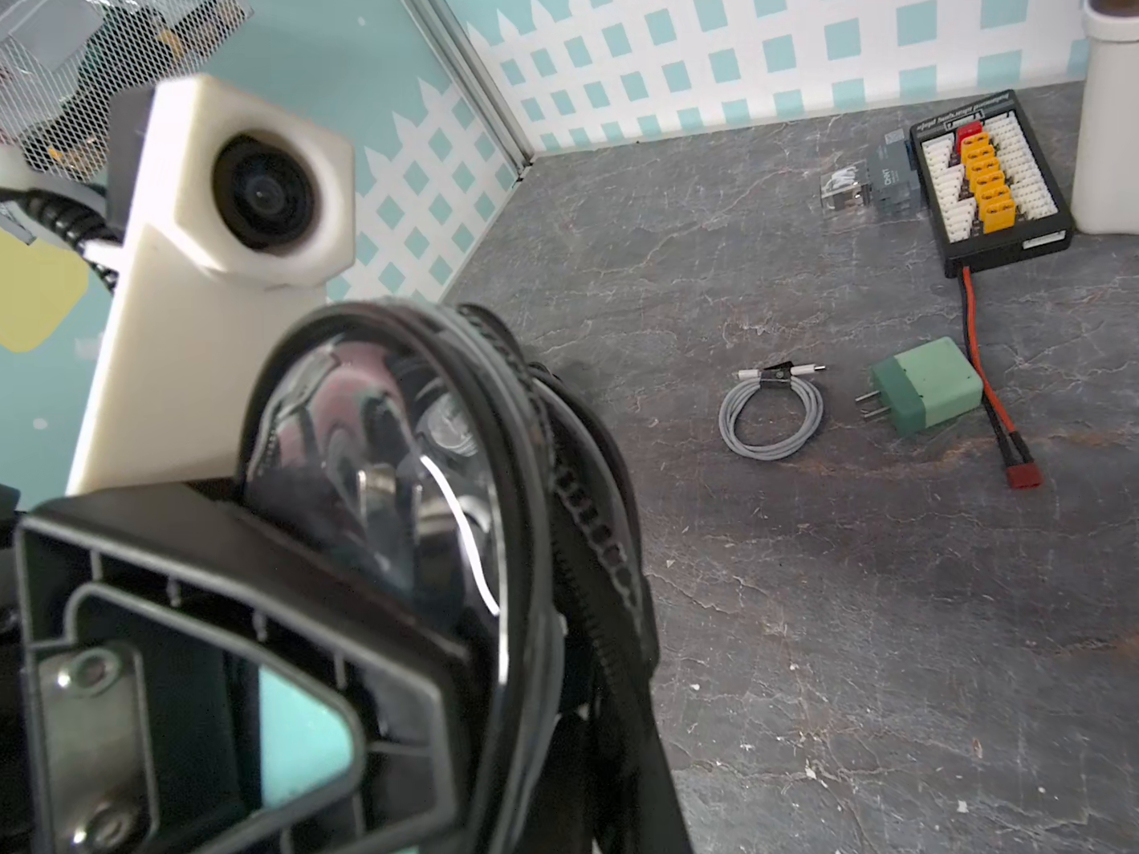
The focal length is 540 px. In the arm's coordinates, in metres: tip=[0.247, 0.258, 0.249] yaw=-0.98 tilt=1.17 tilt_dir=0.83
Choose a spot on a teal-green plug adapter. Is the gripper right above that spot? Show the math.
Teal-green plug adapter: at (925, 387)
Spot straight below the gripper: (826, 840)
Gap right in the image ≈ 0.110 m
Gap up in the image ≈ 0.201 m
Image right, in the arm's axes = (cos(yaw), sin(yaw)) = (cos(-0.98), sin(-0.98)) = (0.557, -0.830)
Image up, in the arm's axes = (-sin(yaw), cos(yaw)) = (0.830, 0.557)
Move = gap right × image right + gap up × image up = 0.110 × (0.557, -0.830) + 0.201 × (0.830, 0.557) = (0.228, 0.021) m
Goal = tip + move = (0.247, 0.258) + (0.228, 0.021) = (0.475, 0.279) m
Distance to move = √(0.228² + 0.021²) = 0.229 m
Lined up (within 0.02 m)? 0.229 ≥ 0.02, so no
